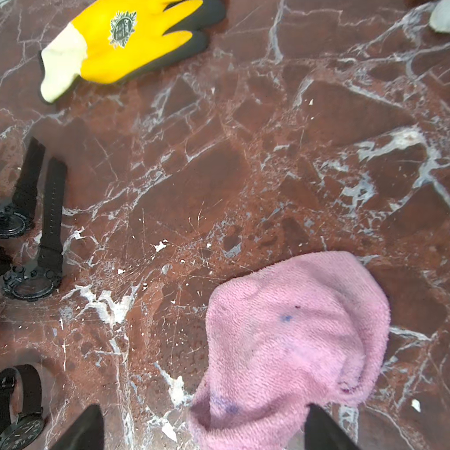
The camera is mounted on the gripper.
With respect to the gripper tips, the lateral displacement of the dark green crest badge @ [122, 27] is 96 millimeters to the left.
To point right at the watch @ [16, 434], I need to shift 176 millimeters to the left and 183 millimeters down.
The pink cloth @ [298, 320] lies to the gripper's right.
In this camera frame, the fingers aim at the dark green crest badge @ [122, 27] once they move up.
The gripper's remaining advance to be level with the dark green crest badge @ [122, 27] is 351 millimeters.
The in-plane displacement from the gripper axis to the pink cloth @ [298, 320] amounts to 69 millimeters to the right and 53 millimeters down.
